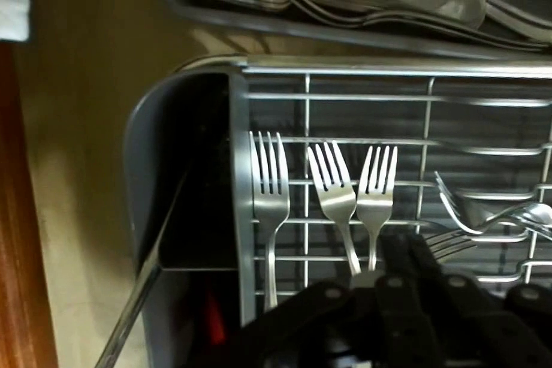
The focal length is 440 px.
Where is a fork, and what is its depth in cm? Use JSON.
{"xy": [267, 160], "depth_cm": 31.8}
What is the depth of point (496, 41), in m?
0.334
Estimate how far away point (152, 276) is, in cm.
23.2
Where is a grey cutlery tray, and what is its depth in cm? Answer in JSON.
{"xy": [395, 41], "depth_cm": 30.8}
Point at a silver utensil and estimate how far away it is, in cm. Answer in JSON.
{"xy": [336, 195], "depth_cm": 33.0}
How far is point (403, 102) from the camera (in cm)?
31.6
